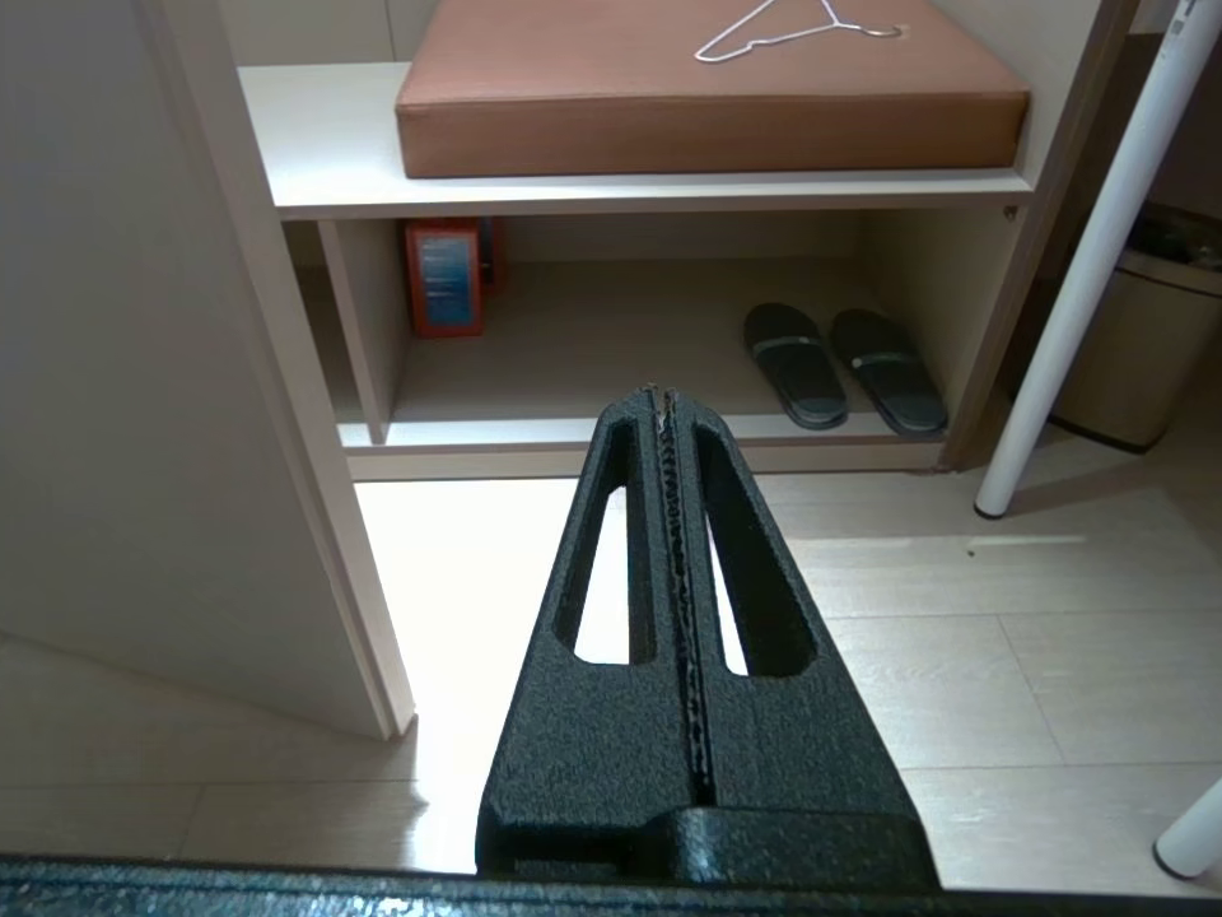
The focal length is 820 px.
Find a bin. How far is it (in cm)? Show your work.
Pixel: (1189, 259)
Endpoints: (1109, 443), (1208, 218)
Size in pixels = √((1208 − 1109)² + (443 − 218)²) = 246 px
Physical size ≈ 31.2 cm
Depth = focal length × physical size ÷ size in pixels = 820 × 31.2 ÷ 246 = 104.0 cm
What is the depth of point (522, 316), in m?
1.341
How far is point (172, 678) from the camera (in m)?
0.921
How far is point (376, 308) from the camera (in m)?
1.115
